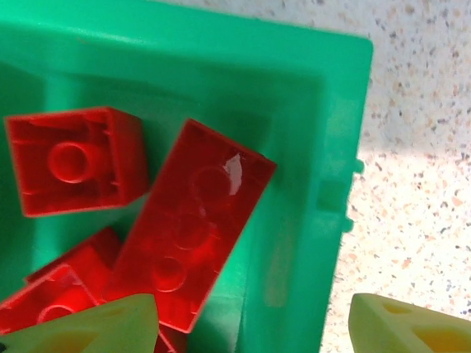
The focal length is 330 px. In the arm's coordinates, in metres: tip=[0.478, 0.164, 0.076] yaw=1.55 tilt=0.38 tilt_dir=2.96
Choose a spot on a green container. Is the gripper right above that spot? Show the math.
Green container: at (281, 88)
Going straight down, the gripper lands at: (244, 253)
Error right in the picture ≈ 0.009 m
Error up in the picture ≈ 0.062 m
Picture right, in the arm's axes = (cos(yaw), sin(yaw)) = (cos(1.55), sin(1.55)) = (0.021, 1.000)
Picture up, in the arm's axes = (-sin(yaw), cos(yaw)) = (-1.000, 0.021)
Move = error right × picture right + error up × picture up = 0.009 × (0.021, 1.000) + 0.062 × (-1.000, 0.021) = (-0.062, 0.010) m
Target = tip + move = (0.478, 0.164) + (-0.062, 0.010) = (0.416, 0.174) m
Distance to move = √((-0.062)² + 0.010²) = 0.063 m
Lined up (within 0.02 m)? 0.063 ≥ 0.02, so no
